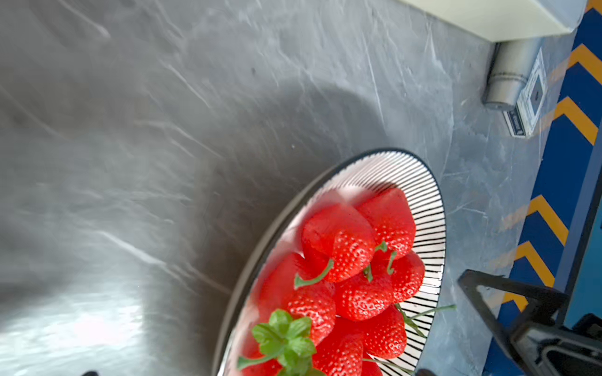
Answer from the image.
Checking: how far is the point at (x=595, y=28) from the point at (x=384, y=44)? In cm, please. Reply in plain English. The vector from the point at (x=595, y=28) to the point at (x=384, y=44) has a length of 62.0 cm.
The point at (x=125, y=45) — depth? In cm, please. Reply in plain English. Along the camera's viewing axis, the point at (x=125, y=45) is 10.9 cm out.
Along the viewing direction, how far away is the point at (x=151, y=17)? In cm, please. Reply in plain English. In this image, the depth of the point at (x=151, y=17) is roughly 11.4 cm.
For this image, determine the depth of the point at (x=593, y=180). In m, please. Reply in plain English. The point at (x=593, y=180) lies at roughly 0.607 m from the camera.
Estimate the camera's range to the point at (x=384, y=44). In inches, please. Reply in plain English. The point at (x=384, y=44) sits 8.6 in from the camera.
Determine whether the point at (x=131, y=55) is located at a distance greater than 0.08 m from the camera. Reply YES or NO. YES.
